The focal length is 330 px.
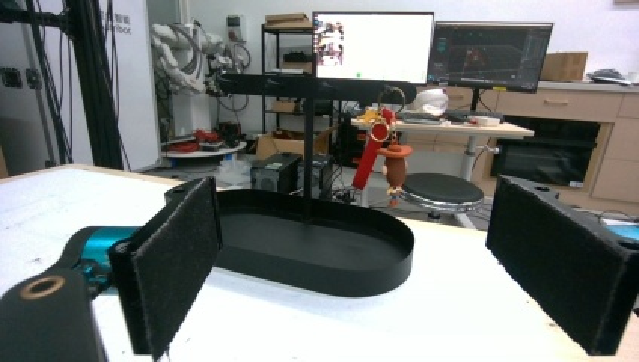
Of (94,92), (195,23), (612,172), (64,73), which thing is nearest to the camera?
(94,92)

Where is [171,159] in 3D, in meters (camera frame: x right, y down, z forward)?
(-1.283, -0.183, 2.820)

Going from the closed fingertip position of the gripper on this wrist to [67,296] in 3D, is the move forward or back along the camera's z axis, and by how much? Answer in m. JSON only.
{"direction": "back", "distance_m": 0.061}

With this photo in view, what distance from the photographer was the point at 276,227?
0.444m

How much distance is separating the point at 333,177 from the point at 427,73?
1.071 m

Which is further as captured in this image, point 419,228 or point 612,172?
point 612,172

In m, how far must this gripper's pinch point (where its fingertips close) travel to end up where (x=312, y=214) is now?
0.353

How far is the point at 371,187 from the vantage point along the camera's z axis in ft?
8.355

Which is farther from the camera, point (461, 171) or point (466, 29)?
point (461, 171)

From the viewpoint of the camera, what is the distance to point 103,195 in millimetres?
521

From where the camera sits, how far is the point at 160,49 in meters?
2.471

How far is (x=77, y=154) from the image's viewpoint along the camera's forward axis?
1.823m

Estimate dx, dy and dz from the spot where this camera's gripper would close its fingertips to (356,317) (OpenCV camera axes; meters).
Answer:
(0.023, 0.112, 0.171)

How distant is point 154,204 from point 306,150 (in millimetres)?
258

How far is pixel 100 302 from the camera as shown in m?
0.289

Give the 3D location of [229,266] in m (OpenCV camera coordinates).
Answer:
(-0.093, 0.089, 0.339)

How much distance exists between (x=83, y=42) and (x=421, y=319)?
149.0 cm

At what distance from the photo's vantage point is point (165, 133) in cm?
288.0

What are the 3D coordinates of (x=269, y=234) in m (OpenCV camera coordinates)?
(-0.065, 0.070, 0.422)

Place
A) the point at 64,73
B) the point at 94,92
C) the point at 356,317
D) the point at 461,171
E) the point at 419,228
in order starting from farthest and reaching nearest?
the point at 461,171
the point at 64,73
the point at 94,92
the point at 419,228
the point at 356,317

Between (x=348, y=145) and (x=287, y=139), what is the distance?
567 mm

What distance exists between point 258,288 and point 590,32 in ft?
10.078

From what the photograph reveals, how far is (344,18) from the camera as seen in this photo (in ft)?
5.375

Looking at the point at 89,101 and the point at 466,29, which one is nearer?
the point at 89,101

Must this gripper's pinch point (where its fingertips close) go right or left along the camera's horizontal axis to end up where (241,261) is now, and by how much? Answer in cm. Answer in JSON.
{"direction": "left", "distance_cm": 8.8}

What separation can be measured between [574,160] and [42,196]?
278.4 cm

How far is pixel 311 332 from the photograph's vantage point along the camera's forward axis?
10.40 inches
